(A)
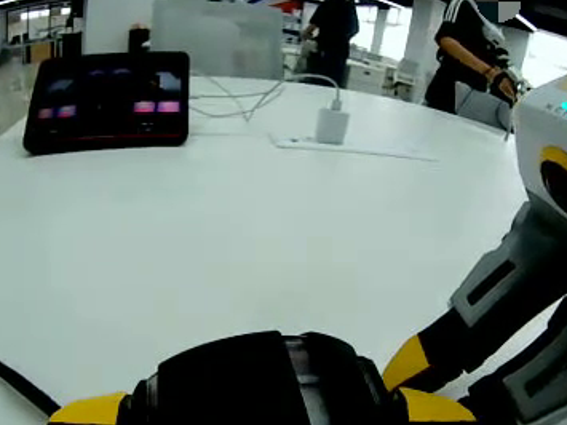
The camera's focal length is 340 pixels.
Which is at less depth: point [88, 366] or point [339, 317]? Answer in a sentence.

Of point [88, 366] and point [339, 317], the one in front from the camera's view is point [88, 366].

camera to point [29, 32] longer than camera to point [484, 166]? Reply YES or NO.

YES

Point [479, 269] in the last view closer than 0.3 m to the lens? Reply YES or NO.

YES

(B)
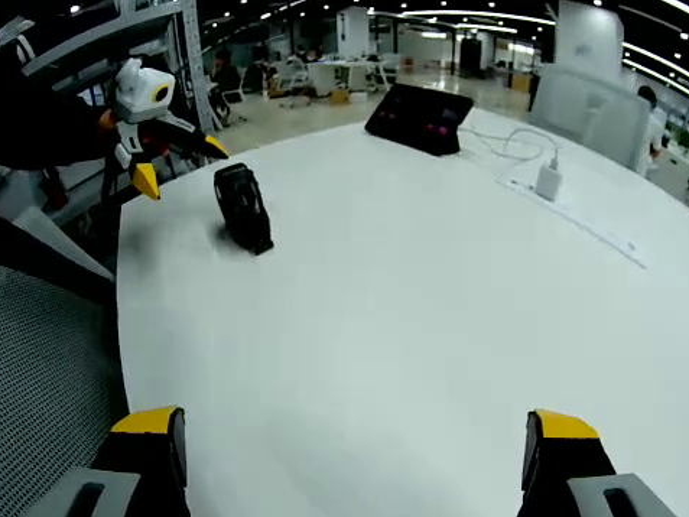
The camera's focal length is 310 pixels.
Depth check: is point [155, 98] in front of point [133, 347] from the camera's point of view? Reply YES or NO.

NO

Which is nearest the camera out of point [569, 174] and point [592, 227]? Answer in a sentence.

Between point [569, 174] and point [592, 227], the one that comes first in depth is point [592, 227].

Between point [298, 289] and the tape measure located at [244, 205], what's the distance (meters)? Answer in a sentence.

Taking depth into account, point [298, 289] and the tape measure located at [244, 205] are 0.118 m apart.

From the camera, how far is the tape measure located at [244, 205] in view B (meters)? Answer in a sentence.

The tape measure located at [244, 205] in view B appears at a camera distance of 0.327 m.

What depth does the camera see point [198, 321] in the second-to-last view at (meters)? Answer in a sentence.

The range from the camera to point [198, 321] in the second-to-last view is 0.195 m.

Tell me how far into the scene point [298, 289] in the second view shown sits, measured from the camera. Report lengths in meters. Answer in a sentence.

Looking through the camera, point [298, 289] in the second view shown is about 0.289 m away.

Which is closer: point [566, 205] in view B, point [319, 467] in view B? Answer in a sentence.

Out of point [566, 205] in view B and point [319, 467] in view B, closest to the camera is point [319, 467] in view B.

